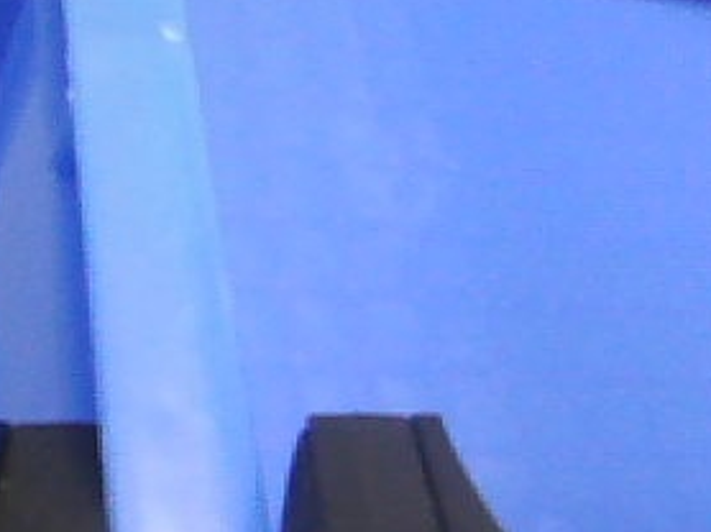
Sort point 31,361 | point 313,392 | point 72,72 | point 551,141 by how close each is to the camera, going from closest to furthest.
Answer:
point 72,72, point 31,361, point 313,392, point 551,141

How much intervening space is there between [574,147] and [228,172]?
10.7cm

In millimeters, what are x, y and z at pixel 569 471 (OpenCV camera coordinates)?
(54, 52, 346)

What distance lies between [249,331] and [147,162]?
260 millimetres

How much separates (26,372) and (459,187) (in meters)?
0.190

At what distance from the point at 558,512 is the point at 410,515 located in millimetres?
248

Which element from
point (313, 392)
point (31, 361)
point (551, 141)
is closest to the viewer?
point (31, 361)

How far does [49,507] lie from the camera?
101 millimetres

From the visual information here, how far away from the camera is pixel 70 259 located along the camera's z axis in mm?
132

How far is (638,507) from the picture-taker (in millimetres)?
350

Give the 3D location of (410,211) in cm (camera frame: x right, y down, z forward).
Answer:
(1.5, -1.6, 36.6)

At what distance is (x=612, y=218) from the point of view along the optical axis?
395mm

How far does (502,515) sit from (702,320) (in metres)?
0.082

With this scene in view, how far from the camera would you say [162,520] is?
104 millimetres

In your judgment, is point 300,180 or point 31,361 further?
point 300,180

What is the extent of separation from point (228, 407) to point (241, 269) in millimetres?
245

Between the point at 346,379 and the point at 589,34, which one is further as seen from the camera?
the point at 589,34

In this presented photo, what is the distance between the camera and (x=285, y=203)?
347mm

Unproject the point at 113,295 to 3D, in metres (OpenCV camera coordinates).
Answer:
(-0.020, 0.003, 0.102)

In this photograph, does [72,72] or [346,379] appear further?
[346,379]

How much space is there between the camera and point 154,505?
0.104 m

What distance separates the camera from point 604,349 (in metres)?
0.371

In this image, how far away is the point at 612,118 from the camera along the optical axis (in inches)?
16.26
